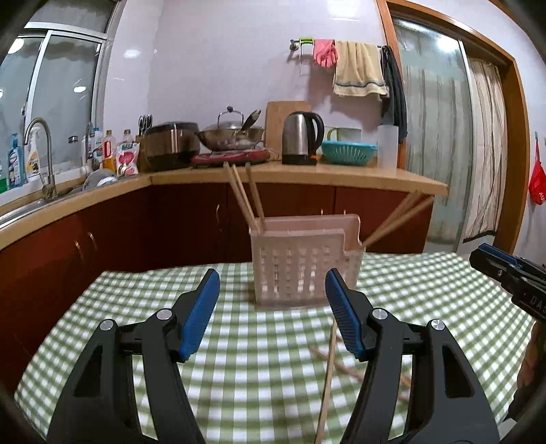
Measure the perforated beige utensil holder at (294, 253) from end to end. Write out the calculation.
Actual size ≈ 15.3 cm
Opposite edges: (304, 216), (311, 305)
Apparent size = √((311 − 304)² + (305 − 216)²) = 89 px
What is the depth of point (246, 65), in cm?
103.9
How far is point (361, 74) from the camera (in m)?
0.859
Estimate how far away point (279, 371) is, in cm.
22.1
